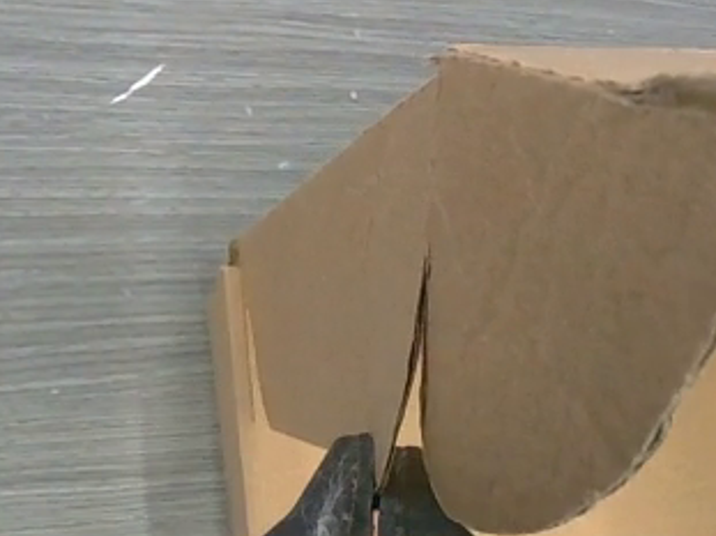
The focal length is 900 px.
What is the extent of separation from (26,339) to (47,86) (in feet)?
0.307

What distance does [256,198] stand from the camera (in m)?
0.347

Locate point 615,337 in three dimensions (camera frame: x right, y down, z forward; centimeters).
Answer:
(2.7, 0.7, 9.4)

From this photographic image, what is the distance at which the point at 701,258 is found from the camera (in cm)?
8.3

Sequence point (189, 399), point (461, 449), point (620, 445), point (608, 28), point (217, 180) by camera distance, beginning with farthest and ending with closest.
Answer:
1. point (608, 28)
2. point (217, 180)
3. point (189, 399)
4. point (461, 449)
5. point (620, 445)

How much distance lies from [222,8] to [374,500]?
285 mm

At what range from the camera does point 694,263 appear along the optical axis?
8.4 cm

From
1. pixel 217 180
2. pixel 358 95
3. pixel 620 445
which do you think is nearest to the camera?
pixel 620 445

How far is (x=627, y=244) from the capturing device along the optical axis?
91 mm

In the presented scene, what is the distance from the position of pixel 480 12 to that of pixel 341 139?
8.7 cm

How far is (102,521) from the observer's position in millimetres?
304

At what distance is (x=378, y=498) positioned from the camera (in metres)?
0.117

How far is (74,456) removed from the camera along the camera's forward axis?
0.307 metres

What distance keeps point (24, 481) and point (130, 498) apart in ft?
0.116

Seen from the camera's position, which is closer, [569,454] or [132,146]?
[569,454]

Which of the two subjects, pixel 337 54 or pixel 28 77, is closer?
pixel 28 77

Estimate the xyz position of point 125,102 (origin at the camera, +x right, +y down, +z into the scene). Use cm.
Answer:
(-8.6, -6.1, 34.3)

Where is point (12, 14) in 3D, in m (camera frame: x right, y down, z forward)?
(-0.126, -0.092, 0.341)

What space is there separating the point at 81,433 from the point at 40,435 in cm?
1.4

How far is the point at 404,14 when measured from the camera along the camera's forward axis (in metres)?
0.383

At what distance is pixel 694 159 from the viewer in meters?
0.082

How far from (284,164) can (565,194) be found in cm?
26.1

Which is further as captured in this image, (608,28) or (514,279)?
(608,28)
